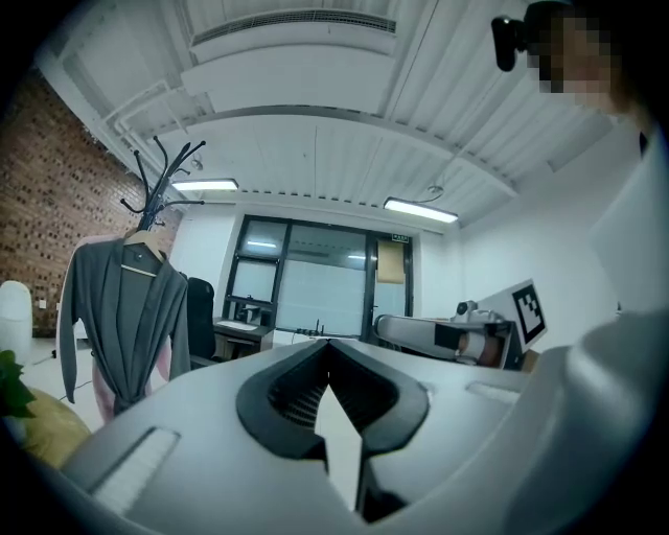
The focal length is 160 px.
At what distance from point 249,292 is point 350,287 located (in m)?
1.88

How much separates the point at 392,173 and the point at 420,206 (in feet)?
1.99

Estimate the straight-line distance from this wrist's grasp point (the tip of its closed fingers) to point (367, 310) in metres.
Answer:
2.93

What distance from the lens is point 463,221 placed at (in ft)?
8.46

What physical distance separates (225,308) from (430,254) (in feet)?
13.36

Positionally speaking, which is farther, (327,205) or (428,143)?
(327,205)

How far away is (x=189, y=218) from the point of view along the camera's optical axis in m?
2.57

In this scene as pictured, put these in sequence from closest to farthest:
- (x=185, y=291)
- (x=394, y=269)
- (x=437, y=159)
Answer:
(x=185, y=291) < (x=437, y=159) < (x=394, y=269)

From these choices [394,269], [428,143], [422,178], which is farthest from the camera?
[394,269]

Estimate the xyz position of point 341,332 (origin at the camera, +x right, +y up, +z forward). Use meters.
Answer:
(0.202, -1.233, 2.732)

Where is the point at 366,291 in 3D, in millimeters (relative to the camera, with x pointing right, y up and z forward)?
(684, -493, 2922)

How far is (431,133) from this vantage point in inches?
49.09

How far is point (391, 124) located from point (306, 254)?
2.41 m

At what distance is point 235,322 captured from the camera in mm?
1689

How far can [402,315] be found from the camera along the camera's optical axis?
2895 millimetres

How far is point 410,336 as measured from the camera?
4.66 inches

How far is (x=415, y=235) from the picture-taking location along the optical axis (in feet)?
10.11

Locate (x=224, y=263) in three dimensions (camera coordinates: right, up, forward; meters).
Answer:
(-1.862, 0.020, 2.488)

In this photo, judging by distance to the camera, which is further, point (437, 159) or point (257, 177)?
point (257, 177)

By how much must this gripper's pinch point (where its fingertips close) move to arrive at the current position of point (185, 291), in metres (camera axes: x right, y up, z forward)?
(-0.618, -0.057, 0.417)

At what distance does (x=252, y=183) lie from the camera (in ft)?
7.88

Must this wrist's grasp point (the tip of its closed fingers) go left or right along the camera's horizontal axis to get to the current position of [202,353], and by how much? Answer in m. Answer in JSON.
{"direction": "left", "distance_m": 1.044}

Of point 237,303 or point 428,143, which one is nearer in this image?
point 428,143

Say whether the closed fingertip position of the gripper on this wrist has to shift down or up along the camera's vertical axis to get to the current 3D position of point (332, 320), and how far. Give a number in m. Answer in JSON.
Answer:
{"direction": "down", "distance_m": 0.950}

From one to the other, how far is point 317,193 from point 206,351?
2673mm

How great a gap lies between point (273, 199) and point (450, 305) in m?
3.85

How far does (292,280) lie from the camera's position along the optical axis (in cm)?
284.9
